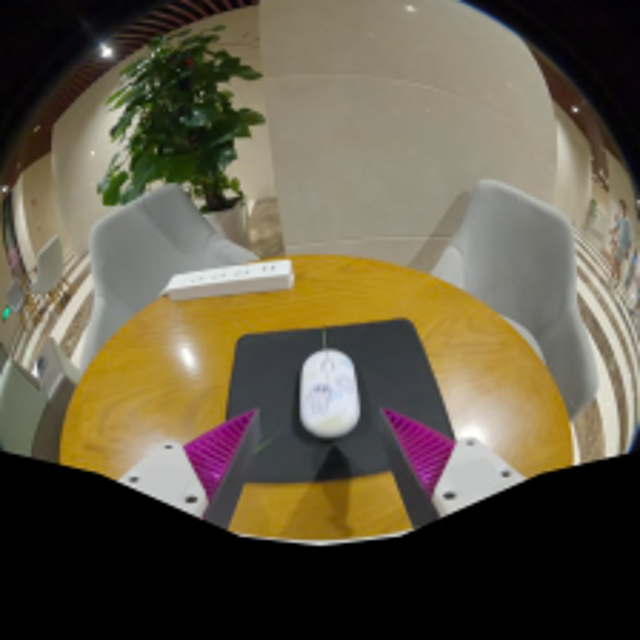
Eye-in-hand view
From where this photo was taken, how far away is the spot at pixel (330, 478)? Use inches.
8in.
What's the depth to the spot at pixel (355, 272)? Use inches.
17in.
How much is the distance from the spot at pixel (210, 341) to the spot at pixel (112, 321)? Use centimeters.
68cm.
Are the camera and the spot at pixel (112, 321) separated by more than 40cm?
Yep.
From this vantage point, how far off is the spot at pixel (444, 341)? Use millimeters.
314mm.
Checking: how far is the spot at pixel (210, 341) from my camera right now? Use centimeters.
34cm.
